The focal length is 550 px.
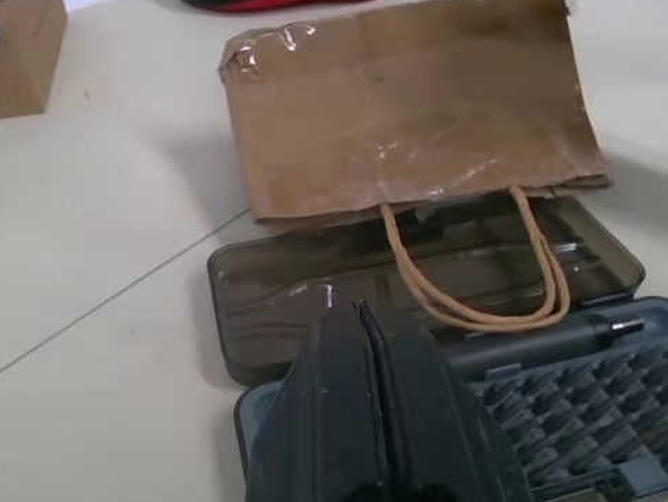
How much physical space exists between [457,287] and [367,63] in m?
0.149

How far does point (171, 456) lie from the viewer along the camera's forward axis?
0.201 metres

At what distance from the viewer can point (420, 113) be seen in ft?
1.038

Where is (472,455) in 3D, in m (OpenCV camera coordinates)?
(0.016, 0.023, 0.061)

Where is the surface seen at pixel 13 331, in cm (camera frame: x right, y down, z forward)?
(-15.2, 3.8, 24.6)

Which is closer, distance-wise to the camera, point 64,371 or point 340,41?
point 64,371

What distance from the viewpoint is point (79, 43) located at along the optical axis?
0.504m

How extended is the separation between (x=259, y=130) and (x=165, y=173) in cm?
7.9

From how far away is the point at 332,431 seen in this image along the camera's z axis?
6.1cm

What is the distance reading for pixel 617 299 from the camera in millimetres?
254

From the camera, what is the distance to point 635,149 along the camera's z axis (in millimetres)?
366

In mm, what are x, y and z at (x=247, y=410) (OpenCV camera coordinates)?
(-33, 61, 202)

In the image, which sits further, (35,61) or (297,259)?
(35,61)

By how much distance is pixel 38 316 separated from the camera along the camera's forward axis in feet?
0.832

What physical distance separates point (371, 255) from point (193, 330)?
0.317ft

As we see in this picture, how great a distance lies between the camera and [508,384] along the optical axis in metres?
0.212

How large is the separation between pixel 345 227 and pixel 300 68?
0.336 ft

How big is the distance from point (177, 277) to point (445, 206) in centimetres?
14.8

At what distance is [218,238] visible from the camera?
0.300 m

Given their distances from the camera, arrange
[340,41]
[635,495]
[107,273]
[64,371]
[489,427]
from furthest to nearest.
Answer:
[340,41] > [107,273] > [64,371] > [635,495] > [489,427]

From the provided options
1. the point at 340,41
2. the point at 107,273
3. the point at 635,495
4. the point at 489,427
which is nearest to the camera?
the point at 489,427

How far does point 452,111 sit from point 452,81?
0.84 inches
